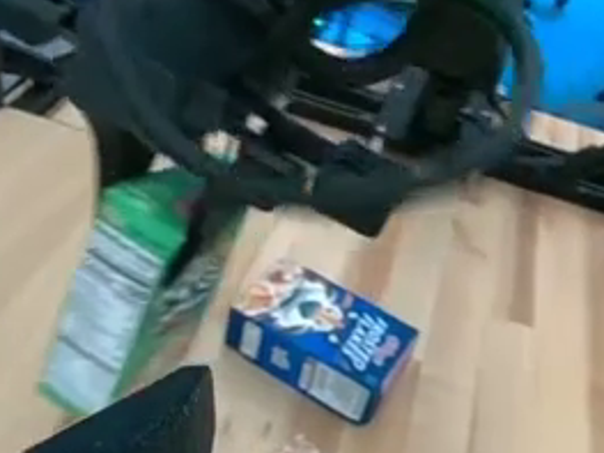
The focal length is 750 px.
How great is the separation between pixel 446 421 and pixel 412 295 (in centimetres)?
13.0

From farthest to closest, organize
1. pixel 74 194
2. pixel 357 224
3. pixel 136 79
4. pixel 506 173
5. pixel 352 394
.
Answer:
pixel 506 173, pixel 74 194, pixel 352 394, pixel 357 224, pixel 136 79

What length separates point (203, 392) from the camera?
10.5 centimetres

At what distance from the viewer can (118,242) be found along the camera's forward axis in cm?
32.9

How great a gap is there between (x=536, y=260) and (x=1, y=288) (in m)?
0.47

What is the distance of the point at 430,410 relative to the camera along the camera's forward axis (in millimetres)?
538

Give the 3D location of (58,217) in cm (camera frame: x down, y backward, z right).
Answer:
(-0.6, -56.6, -17.9)

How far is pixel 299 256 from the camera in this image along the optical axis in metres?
0.64

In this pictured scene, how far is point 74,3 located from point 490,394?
408 millimetres

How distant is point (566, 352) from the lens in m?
0.61

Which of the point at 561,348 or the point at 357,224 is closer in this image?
the point at 357,224

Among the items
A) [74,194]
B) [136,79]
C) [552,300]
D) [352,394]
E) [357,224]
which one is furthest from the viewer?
[552,300]

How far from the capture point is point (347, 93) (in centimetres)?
84.4

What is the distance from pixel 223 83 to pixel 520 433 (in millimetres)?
392

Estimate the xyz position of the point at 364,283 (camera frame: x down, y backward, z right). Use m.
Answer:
(0.050, -0.632, 0.054)

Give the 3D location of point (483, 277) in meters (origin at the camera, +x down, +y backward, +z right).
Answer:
(0.046, -0.668, 0.166)

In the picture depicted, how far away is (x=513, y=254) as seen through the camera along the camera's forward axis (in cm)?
70.2

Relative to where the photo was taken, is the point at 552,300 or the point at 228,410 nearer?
the point at 228,410

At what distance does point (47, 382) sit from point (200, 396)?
11.37 inches

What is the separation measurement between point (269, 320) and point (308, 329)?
0.092 ft

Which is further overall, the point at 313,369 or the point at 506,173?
the point at 506,173

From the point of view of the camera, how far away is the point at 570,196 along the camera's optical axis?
2.598ft

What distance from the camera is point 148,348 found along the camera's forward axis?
0.36 metres
